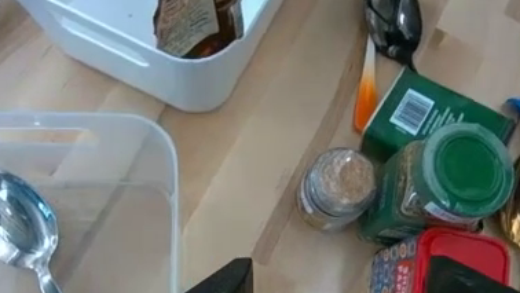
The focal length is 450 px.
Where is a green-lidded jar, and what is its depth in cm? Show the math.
Pixel: (461, 167)
Edge pixels: (447, 125), (478, 219)
Apparent size = √((478 − 447)² + (219 − 125)²) = 99 px
Physical size ≈ 4.4 cm
Distance = focal length × physical size / apparent size = 450 × 4.4 / 99 = 20.0 cm
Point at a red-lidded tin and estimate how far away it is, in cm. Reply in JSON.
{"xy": [473, 249], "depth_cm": 21.6}
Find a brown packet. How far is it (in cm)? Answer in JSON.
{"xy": [198, 15], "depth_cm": 24.0}
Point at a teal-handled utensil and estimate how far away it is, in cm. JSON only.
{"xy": [15, 219], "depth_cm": 24.0}
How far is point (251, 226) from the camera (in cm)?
28.4
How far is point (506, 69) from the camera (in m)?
0.343
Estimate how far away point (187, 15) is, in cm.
23.4
